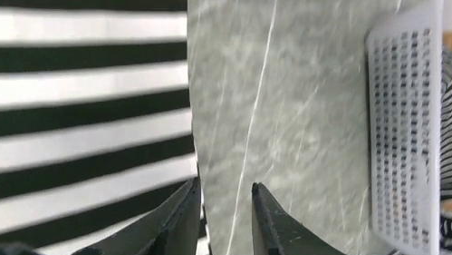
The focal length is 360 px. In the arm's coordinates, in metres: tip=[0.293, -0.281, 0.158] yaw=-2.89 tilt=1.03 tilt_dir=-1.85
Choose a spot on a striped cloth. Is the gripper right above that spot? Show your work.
Striped cloth: at (72, 142)
Spot straight below the gripper: (106, 162)
Error right in the image ≈ -0.023 m
Error up in the image ≈ 0.014 m
Image right, in the arm's axes = (cos(yaw), sin(yaw)) = (cos(-2.89), sin(-2.89)) = (-0.969, -0.249)
Image up, in the arm's axes = (-sin(yaw), cos(yaw)) = (0.249, -0.969)
Move = error right × image right + error up × image up = -0.023 × (-0.969, -0.249) + 0.014 × (0.249, -0.969) = (0.026, -0.008) m
New position = tip + move = (0.293, -0.281) + (0.026, -0.008) = (0.319, -0.289) m
Length of the move = √(0.026² + (-0.008)²) = 0.027 m
Lined up (within 0.02 m)? 0.027 ≥ 0.02, so no
